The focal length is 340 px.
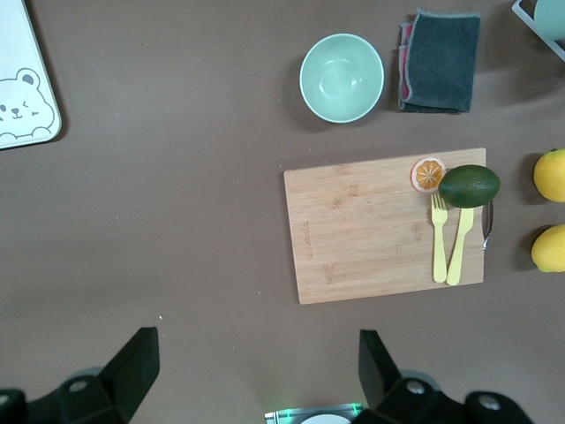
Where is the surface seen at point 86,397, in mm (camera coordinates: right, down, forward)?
(-59, 54, 100)

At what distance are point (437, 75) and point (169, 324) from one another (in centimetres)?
62.2

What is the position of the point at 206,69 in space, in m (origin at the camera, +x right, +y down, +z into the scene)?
(-0.123, -0.226, 0.534)

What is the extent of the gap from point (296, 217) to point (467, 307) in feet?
1.195

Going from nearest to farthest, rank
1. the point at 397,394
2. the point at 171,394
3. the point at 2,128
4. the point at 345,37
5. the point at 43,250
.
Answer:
the point at 397,394
the point at 345,37
the point at 2,128
the point at 43,250
the point at 171,394

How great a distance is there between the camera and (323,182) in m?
0.561

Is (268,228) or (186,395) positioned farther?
(186,395)

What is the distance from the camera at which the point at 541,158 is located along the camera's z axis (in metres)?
0.548

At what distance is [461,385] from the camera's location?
0.666 metres

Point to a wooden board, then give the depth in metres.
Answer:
(385,226), 0.579 metres

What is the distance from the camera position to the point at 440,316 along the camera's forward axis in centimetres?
63.2

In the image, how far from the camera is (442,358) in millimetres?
651

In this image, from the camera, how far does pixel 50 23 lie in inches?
20.36

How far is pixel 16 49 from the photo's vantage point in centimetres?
52.1

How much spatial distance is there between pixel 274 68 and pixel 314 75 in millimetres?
66

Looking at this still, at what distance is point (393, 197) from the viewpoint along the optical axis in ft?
1.861

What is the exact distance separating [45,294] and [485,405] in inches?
28.43

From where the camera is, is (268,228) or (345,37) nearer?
(345,37)
